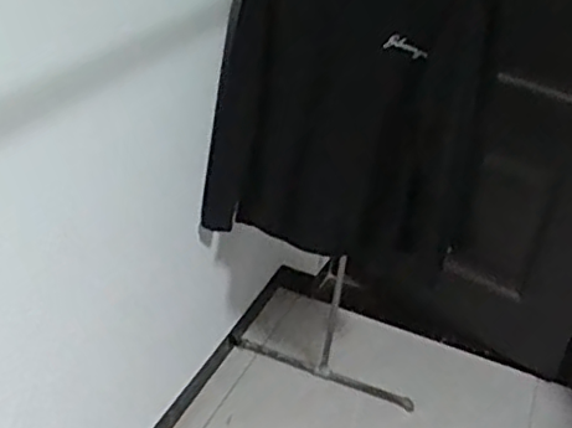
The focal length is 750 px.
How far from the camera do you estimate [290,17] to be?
161.2 cm

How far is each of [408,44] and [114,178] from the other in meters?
0.895

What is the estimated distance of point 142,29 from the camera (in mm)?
1815

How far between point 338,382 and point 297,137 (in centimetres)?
78.3

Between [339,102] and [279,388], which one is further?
[279,388]

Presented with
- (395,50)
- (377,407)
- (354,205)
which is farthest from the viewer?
(377,407)

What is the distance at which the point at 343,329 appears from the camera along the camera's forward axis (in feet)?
8.197

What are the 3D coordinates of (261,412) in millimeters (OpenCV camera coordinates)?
(-71, 566, 2147)

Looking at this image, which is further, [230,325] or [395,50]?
[230,325]

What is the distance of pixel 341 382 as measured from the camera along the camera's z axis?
7.122 feet

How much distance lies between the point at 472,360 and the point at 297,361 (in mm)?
564

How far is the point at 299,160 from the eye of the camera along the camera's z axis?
183.2 cm

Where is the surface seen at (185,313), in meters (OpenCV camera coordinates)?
(-0.287, 0.283, 2.142)

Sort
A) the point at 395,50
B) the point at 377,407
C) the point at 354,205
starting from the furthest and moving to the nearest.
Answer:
the point at 377,407 → the point at 354,205 → the point at 395,50

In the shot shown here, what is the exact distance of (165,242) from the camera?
6.831ft

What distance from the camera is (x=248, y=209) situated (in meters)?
1.816

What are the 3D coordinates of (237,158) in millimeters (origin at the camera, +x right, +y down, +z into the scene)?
(-114, -131, 1753)

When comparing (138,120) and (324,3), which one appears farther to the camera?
(138,120)

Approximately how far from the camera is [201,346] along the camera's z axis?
2157mm

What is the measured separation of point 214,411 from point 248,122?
0.871 meters

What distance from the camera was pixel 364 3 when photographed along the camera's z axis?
1579 millimetres

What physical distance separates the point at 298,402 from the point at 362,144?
0.836 meters

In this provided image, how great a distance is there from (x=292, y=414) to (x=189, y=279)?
0.490 meters
